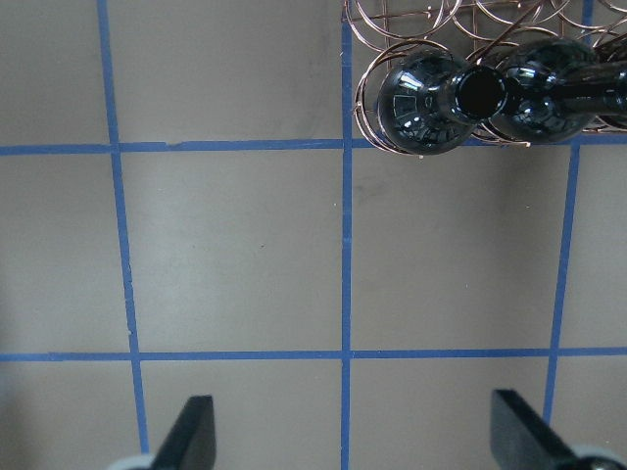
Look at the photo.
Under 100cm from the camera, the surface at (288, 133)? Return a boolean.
True
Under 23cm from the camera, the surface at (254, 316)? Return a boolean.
False
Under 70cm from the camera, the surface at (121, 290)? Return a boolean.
True
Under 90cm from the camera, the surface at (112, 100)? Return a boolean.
True
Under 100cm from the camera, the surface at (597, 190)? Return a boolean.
True
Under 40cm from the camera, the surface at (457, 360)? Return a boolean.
False
